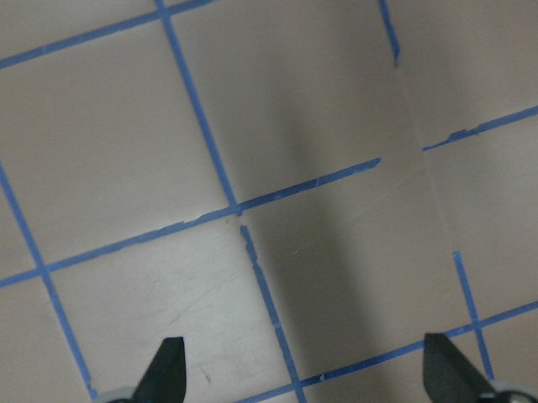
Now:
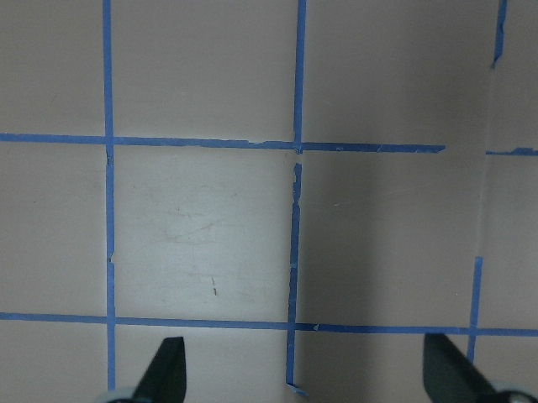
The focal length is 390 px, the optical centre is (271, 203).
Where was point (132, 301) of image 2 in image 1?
out of view
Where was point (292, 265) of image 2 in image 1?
[276, 326]
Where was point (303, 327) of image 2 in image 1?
[309, 382]
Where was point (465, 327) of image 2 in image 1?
[467, 323]
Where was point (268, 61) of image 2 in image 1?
[175, 135]
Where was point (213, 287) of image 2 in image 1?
[205, 375]
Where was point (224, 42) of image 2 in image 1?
[124, 132]
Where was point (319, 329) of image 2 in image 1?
[326, 378]
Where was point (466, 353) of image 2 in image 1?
[475, 350]
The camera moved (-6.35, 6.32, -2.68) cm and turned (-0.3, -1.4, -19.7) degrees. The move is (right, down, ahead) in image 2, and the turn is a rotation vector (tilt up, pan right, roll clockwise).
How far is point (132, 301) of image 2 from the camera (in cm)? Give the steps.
Match in image 1: out of view, so can't triangulate
Depth by eye ≈ 52.0 cm
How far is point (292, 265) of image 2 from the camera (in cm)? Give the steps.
Match in image 1: (276, 326)
Lens distortion: small
Without the rotation = (276, 326) rotated by (0.3, 1.4, 19.7) degrees = (244, 320)
Disparity in y = 320 - 265 = 55 px
Pixels from centre = 320 - 203 = 117 px
Depth = (focal length * move down - pixels from centre * move ahead) / disparity = (390 * 6.32 - 117 * (-2.68)) / 55 = (2464.8 - (-313.56)) / 55 = 2778.36 / 55 = 50.5 cm
